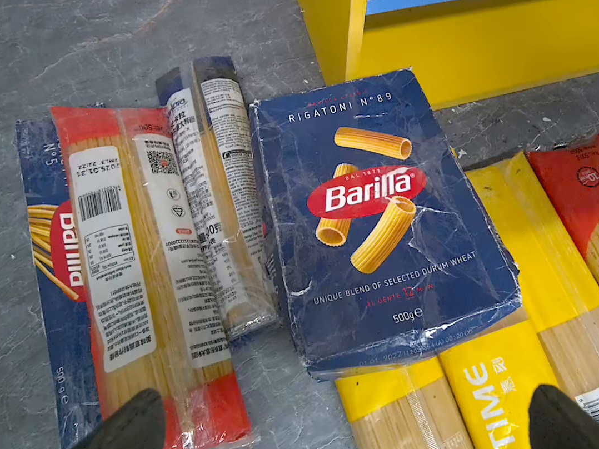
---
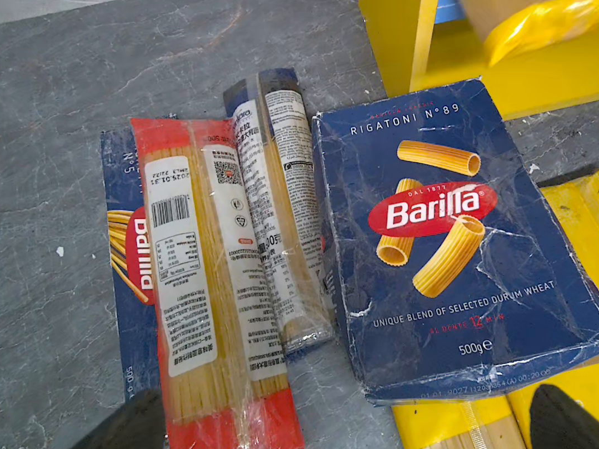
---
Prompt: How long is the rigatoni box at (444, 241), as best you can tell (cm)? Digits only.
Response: 20.6

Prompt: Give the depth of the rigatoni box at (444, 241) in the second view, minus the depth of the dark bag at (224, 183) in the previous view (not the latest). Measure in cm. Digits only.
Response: -7.4

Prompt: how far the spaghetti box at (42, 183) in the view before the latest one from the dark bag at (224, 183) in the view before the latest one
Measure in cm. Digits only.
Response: 14.6

